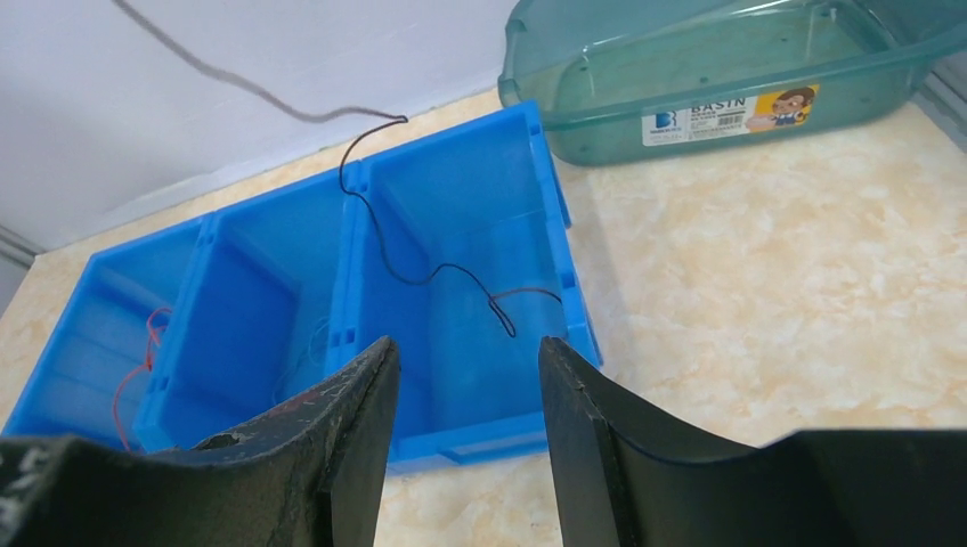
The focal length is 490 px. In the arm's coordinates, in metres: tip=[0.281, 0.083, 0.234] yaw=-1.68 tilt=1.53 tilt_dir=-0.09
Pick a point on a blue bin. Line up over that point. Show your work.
Blue bin: at (461, 188)
Going straight down, the gripper lands at: (597, 506)
Offset right in the picture ≈ -0.073 m
Offset up in the picture ≈ 0.250 m
Picture right, in the arm's axes = (cos(yaw), sin(yaw)) = (cos(-1.68), sin(-1.68)) = (-0.109, -0.994)
Picture up, in the arm's axes = (-sin(yaw), cos(yaw)) = (0.994, -0.109)
Move = offset right × picture right + offset up × picture up = -0.073 × (-0.109, -0.994) + 0.250 × (0.994, -0.109) = (0.256, 0.045) m
Target = tip + move = (0.281, 0.083) + (0.256, 0.045) = (0.537, 0.128) m
Distance to move = √(0.256² + 0.045²) = 0.260 m
Lined up before moving (within 0.02 m)? 0.260 ≥ 0.02, so no
